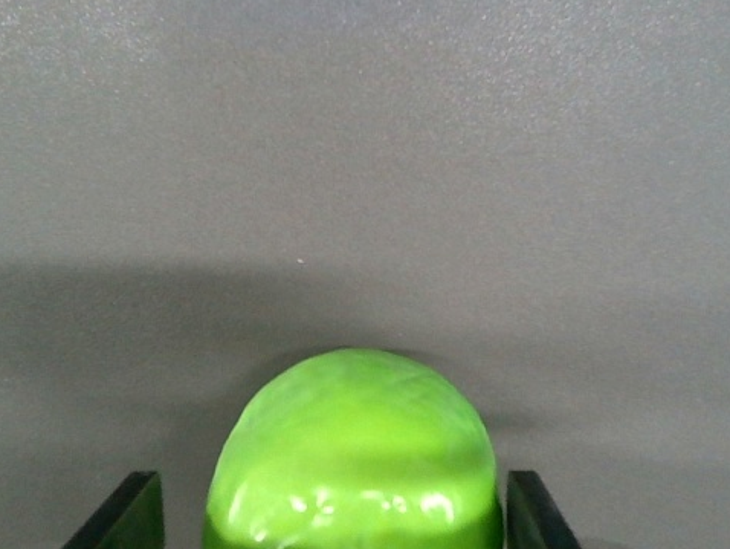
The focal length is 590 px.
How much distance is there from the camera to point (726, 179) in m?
0.18

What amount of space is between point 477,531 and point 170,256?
0.11 meters

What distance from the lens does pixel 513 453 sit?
0.622 feet

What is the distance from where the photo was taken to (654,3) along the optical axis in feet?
0.55

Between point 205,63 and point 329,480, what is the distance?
117mm

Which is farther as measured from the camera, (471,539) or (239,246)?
(239,246)

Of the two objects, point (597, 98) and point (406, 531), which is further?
point (597, 98)

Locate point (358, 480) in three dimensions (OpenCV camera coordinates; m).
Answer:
(-0.002, 0.044, 0.126)

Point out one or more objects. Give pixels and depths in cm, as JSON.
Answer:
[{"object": "apple", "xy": [348, 503], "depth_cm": 12.4}]

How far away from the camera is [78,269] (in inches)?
6.93

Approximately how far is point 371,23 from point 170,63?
0.190 feet

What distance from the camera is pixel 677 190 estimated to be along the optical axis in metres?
0.18

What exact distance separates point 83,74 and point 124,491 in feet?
0.37

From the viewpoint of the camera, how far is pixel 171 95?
0.17 meters

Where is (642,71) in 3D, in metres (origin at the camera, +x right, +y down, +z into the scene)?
(0.079, -0.058, 0.170)

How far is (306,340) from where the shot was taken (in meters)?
0.18

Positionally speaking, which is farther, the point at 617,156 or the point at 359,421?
the point at 617,156

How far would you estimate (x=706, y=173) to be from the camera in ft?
0.57
